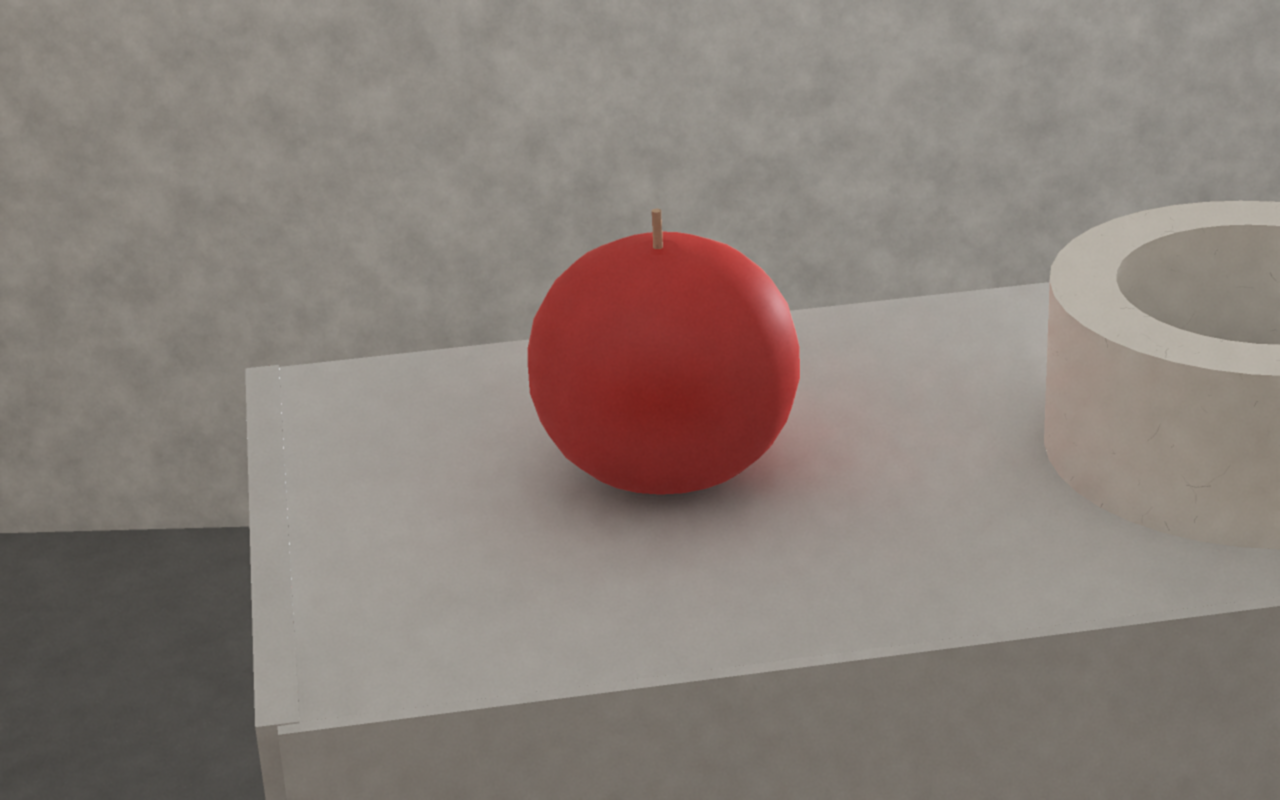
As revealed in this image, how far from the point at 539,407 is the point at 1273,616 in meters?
0.190

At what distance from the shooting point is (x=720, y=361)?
59.3 cm

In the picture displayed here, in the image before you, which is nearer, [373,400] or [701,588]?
[701,588]

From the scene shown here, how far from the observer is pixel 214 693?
298.4 cm

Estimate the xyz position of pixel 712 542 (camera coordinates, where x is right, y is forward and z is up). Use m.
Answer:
(0.018, 0.607, -0.036)

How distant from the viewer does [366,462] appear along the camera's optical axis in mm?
654

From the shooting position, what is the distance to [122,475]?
3327mm

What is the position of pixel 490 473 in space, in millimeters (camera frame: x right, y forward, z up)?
(-41, 645, -20)

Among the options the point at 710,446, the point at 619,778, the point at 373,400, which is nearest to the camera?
the point at 619,778

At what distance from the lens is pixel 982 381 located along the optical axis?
2.233 ft

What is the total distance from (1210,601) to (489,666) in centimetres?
17.3

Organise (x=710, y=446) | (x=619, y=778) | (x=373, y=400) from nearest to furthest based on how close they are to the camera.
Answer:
(x=619, y=778), (x=710, y=446), (x=373, y=400)

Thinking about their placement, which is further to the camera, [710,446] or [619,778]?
[710,446]

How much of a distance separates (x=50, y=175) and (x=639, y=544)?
2.655 metres

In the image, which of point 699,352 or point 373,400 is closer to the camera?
point 699,352

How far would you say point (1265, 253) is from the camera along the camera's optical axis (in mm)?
654

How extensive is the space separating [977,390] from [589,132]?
2.432m

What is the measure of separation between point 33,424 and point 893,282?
1.199m

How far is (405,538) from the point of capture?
616 mm

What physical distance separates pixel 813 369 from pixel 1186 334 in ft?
0.433

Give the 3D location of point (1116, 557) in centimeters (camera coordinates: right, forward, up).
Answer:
(11.8, 59.1, -3.9)

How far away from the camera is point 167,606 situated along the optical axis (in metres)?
3.176

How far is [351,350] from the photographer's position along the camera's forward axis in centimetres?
323.0
